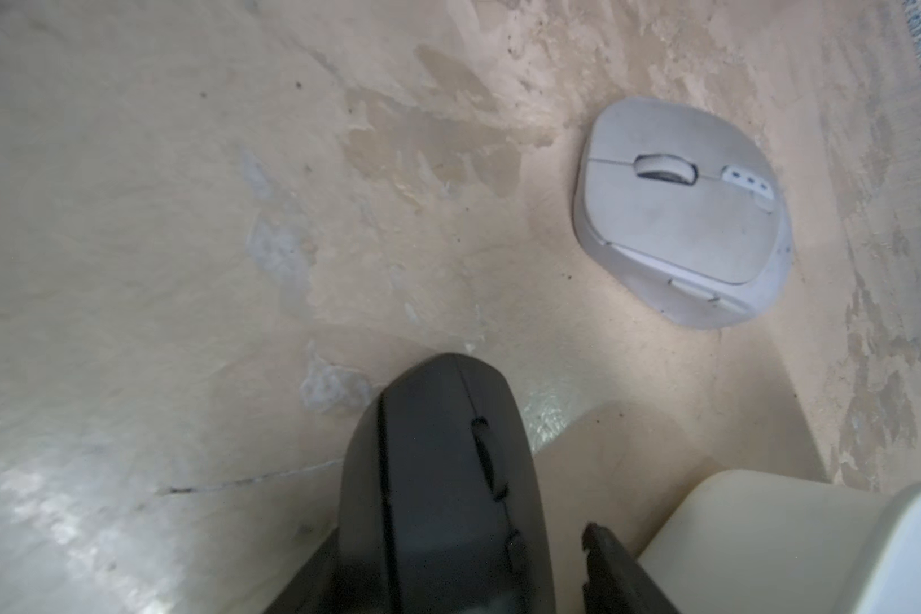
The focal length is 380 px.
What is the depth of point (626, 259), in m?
0.126
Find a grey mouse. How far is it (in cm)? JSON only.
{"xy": [683, 210], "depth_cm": 12.2}
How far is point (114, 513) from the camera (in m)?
0.084
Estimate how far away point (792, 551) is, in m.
0.107
